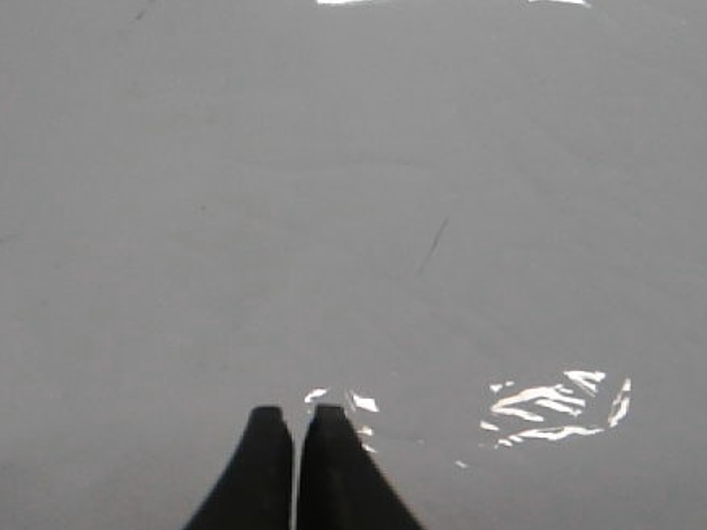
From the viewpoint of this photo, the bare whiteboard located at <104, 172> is 0.211 metres away.
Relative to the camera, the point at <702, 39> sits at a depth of 0.231 metres.
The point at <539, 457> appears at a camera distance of 0.204 metres.
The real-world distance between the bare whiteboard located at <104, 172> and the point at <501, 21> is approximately 0.119 metres.
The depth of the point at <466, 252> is 0.214 metres.
